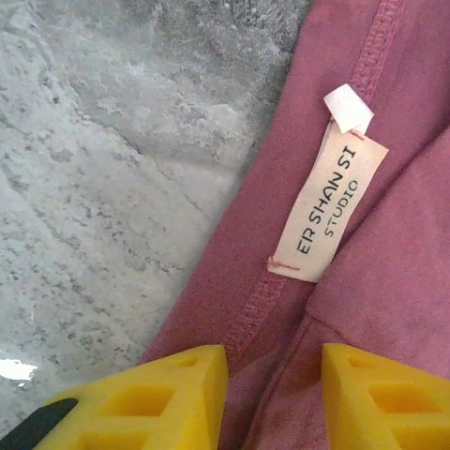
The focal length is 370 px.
Is the strip of image to the left of the maroon t-shirt located at (442, 281) narrower than the strip to its right?
A: yes
B: no
B
If the maroon t-shirt located at (442, 281) is the target, which direction of camera turn would worsen the aim, right or left?
A: right
B: left
B
